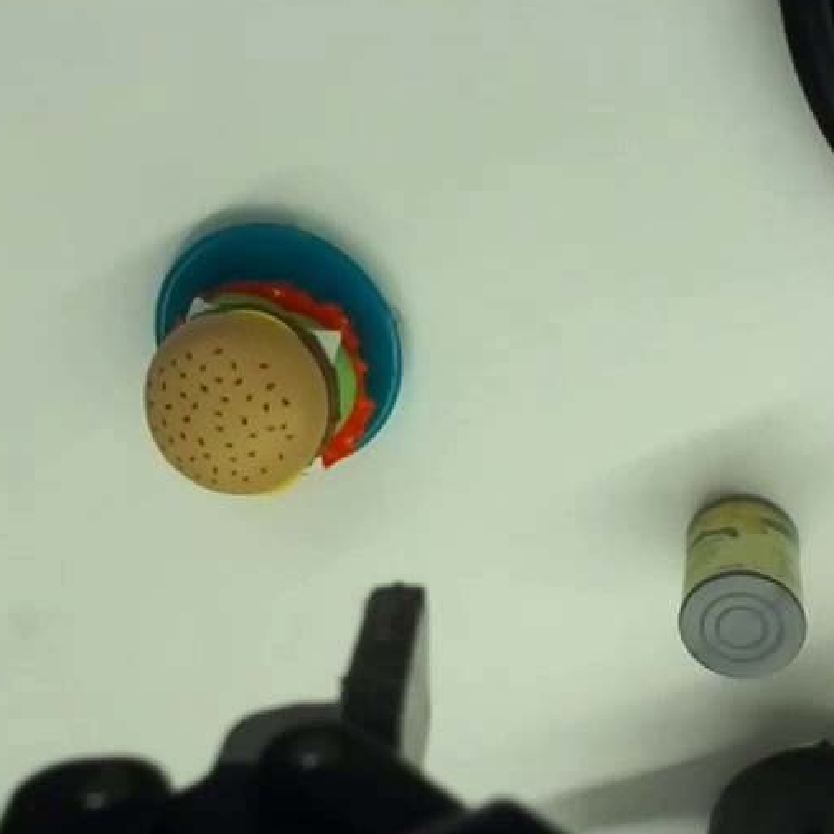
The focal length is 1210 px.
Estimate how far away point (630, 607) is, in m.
0.496
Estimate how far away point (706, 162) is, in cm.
41.7
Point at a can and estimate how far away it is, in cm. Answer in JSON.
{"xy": [740, 613], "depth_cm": 41.7}
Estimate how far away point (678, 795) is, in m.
0.532
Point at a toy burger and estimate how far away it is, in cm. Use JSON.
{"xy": [271, 383], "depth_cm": 41.2}
